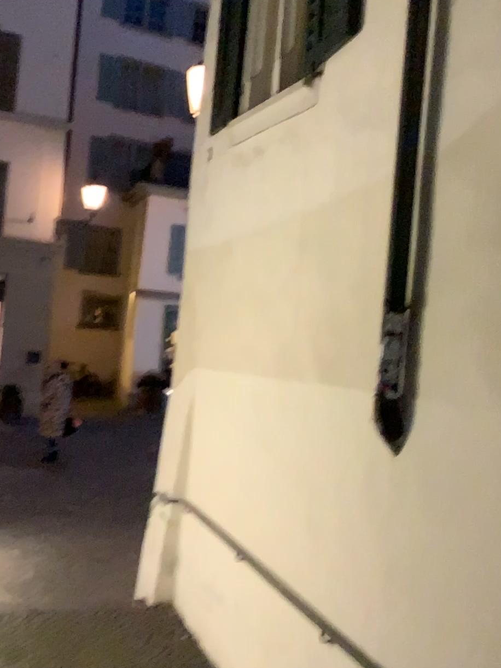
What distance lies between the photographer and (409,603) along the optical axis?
3452mm

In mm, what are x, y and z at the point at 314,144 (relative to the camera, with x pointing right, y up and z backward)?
(362, 1069, -4864)

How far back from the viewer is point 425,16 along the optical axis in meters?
3.52

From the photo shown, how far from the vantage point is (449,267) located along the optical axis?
3355 millimetres

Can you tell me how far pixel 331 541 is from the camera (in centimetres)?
422

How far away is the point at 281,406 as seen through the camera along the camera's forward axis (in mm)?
5023

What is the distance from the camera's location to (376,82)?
4.08 metres

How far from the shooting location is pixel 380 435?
371cm

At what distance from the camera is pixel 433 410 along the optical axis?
3408 millimetres

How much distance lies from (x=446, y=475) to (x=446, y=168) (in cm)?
121

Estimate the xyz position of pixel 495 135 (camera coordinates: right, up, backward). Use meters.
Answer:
(0.89, 0.72, -3.11)

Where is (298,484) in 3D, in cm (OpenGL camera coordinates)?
(26, -80, -469)

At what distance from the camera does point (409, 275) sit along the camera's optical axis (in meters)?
3.53
